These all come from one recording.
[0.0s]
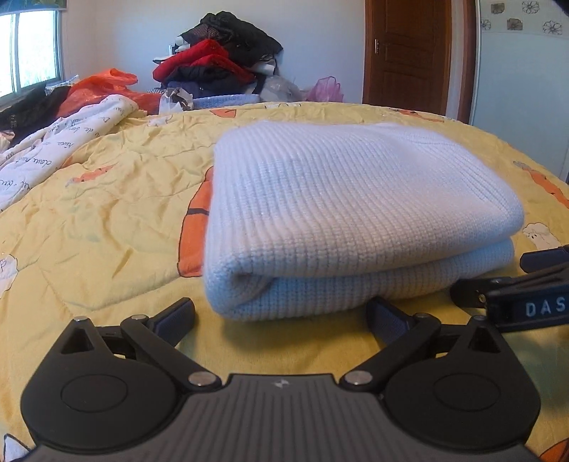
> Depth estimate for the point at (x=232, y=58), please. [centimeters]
156 cm
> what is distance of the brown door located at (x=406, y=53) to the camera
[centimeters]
187 cm
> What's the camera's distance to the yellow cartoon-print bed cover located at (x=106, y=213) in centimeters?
23 cm
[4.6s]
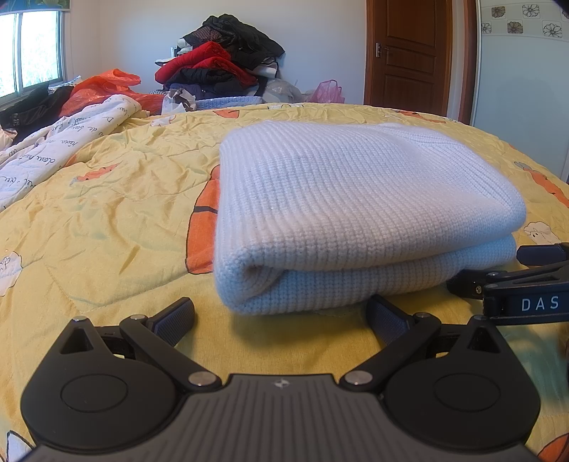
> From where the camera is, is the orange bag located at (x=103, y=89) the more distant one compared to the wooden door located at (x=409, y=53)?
No
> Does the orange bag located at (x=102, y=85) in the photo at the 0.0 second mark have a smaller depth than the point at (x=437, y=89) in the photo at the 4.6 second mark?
Yes
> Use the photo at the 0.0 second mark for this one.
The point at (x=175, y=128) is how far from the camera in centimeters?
50 cm
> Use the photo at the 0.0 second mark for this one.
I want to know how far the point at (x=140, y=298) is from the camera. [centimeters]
16 cm
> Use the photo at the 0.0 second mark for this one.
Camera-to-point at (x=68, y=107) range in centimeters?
68 cm
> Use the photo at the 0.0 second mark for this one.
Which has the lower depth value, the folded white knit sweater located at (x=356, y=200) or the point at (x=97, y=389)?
The point at (x=97, y=389)
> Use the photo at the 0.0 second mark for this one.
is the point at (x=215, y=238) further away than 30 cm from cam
No
